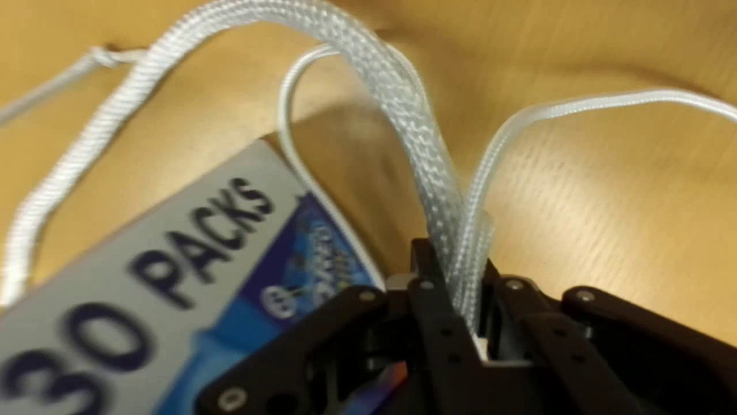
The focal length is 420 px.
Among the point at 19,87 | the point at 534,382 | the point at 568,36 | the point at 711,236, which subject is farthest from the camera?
the point at 19,87

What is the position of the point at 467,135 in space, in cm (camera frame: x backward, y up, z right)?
(-22.2, 3.9, 5.1)

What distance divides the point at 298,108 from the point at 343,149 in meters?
0.03

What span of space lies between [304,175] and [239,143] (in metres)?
0.04

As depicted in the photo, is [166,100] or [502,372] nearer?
[502,372]

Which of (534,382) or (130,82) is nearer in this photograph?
(534,382)

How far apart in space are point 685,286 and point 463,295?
0.18m

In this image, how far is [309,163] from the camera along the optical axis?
241 millimetres

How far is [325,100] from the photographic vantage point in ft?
0.75

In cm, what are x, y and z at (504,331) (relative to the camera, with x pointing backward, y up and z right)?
(-11.8, -3.4, 3.8)

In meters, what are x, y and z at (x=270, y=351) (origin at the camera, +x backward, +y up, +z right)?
(-0.097, -0.033, -0.023)

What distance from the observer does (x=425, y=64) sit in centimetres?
21.3

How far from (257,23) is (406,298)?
0.17 m

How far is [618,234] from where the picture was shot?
0.781 ft

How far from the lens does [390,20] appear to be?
208 millimetres

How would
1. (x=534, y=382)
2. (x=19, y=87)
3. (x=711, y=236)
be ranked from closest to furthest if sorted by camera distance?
(x=534, y=382)
(x=711, y=236)
(x=19, y=87)

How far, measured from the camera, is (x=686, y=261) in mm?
237

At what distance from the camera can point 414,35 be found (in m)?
0.21

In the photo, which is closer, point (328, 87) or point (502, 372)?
point (502, 372)

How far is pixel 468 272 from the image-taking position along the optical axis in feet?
0.47

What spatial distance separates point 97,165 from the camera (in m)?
0.27

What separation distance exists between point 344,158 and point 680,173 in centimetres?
17.6

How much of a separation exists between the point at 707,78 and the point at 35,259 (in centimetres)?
41.7
